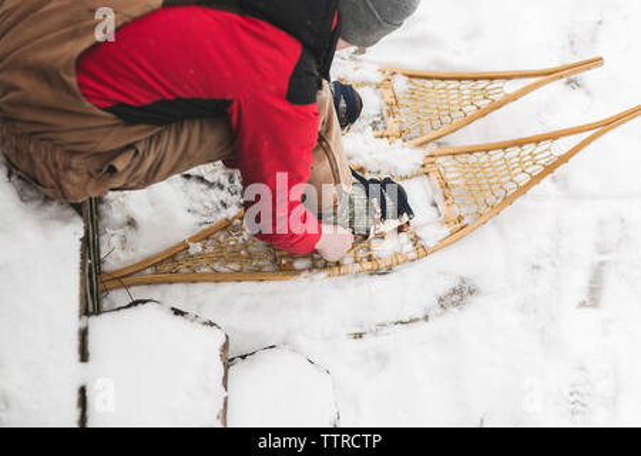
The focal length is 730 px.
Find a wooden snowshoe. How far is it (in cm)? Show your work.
Position in the image: (452, 191)
Edges: (106, 289), (640, 110)
Apparent size = sqrt((640 - 106)^2 + (289 - 110)^2) = 563 px
Actual size ≈ 152.6 cm
Distance = focal length * actual size / apparent size = 730 * 152.6 / 563 = 197.9 cm
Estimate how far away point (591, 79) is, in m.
2.290
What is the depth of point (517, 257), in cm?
202.8
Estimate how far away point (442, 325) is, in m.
1.937
